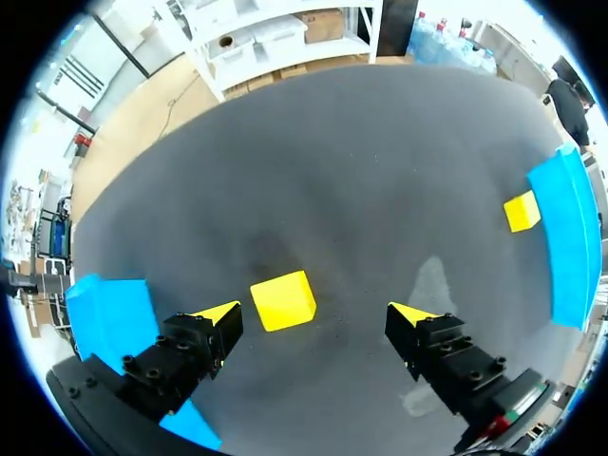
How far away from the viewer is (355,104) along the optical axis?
0.16 m

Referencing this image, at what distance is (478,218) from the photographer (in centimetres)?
13.4

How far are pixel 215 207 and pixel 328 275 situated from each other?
107mm

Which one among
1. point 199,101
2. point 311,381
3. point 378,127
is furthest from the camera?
point 199,101

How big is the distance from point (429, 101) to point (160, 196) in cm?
30.7

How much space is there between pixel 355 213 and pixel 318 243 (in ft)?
0.12

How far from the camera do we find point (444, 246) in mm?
134

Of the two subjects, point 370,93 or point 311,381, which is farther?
point 370,93

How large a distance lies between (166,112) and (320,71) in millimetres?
1776

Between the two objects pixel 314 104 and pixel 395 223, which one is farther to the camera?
pixel 314 104

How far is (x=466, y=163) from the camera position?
14.3 cm

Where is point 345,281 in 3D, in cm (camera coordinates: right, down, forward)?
(2.2, 3.5, 13.7)

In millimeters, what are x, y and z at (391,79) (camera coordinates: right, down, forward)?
(89, -173, 164)

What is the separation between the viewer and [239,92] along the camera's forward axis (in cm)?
103.6

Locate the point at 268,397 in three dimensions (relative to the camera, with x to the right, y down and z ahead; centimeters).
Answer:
(-3.9, 14.2, 12.5)

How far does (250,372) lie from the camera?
13.0cm

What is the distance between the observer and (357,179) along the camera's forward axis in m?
0.15

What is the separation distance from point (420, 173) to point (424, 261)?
72mm

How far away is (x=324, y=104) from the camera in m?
0.16

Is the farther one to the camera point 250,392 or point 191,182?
point 191,182

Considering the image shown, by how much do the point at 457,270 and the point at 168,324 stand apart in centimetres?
19.1

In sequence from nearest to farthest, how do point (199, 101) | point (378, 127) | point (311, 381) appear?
point (311, 381) → point (378, 127) → point (199, 101)

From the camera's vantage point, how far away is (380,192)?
0.475ft
